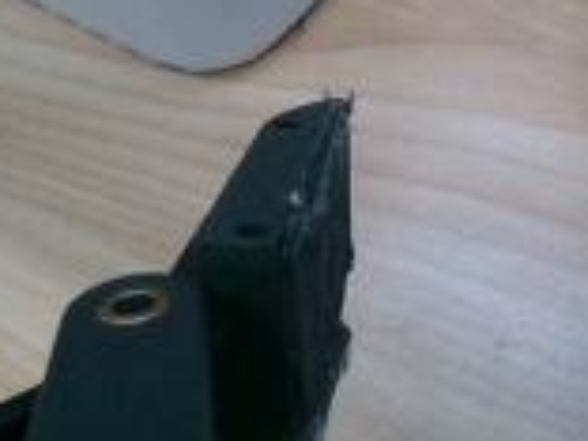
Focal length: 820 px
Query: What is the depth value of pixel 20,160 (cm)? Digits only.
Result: 19.9
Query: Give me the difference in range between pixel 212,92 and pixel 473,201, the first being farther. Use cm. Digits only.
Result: 2.8
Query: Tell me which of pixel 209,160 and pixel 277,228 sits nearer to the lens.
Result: pixel 277,228
